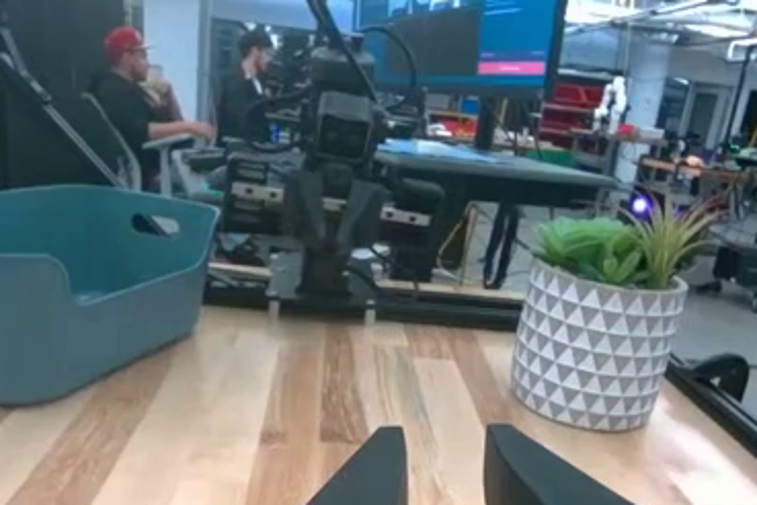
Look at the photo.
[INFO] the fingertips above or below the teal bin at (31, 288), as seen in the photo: below
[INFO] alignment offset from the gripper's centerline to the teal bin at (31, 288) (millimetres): left by 246, down by 71
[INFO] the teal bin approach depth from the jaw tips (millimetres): 330
